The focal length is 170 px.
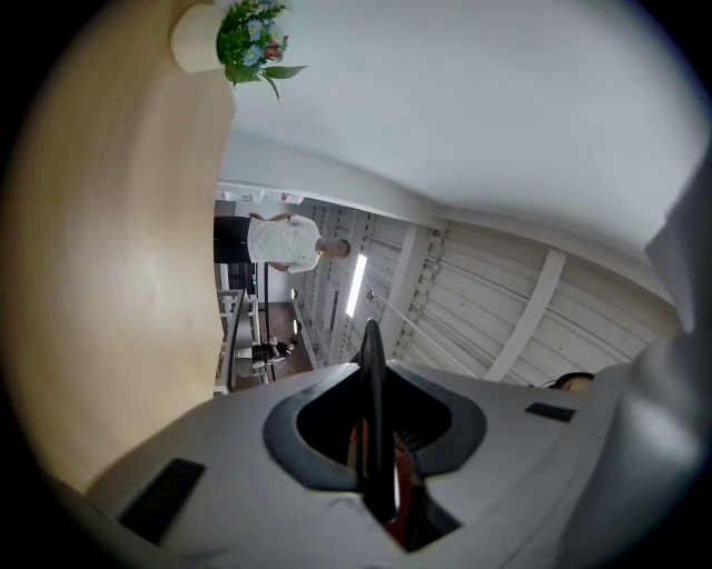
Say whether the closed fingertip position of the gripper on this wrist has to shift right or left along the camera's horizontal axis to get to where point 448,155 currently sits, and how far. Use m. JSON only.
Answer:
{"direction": "right", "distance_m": 0.344}

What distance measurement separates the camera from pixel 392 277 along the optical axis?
292.6 centimetres

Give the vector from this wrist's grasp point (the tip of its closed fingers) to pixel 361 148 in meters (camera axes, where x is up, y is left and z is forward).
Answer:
(0.737, 0.043, 0.628)

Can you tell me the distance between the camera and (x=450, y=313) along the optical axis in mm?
2033

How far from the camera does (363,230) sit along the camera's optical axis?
144.98 inches

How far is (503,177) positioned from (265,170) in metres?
1.35

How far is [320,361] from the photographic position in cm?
435.1

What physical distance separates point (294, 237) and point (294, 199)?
2.347 feet

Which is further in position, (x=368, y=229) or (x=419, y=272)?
(x=368, y=229)

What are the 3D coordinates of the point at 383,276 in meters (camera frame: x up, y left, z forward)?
(0.061, -0.296, 3.121)

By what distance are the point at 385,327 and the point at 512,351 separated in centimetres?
183.6

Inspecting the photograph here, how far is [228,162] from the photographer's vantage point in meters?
0.73

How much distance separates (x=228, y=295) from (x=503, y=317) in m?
2.85

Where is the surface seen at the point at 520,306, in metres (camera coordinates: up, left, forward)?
(-0.274, -1.547, 1.338)

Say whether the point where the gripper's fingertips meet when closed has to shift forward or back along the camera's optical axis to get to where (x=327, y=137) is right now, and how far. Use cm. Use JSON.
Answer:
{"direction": "forward", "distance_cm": 54.1}

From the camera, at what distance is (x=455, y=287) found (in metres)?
1.97

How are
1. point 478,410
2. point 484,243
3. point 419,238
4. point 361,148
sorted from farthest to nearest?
point 419,238, point 484,243, point 361,148, point 478,410

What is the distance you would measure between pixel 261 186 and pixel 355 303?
2395 millimetres

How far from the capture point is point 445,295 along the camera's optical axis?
209.7 cm

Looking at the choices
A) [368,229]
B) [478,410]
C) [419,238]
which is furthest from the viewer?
[368,229]

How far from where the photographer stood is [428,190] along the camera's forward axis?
123.1cm

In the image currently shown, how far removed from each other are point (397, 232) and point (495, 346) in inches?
86.65

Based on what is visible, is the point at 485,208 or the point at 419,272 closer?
the point at 485,208

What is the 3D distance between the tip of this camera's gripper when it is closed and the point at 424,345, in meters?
2.59

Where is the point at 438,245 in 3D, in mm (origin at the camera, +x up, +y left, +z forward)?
(470, -972, 2157)

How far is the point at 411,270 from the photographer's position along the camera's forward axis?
229.4 centimetres

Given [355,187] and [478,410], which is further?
[355,187]
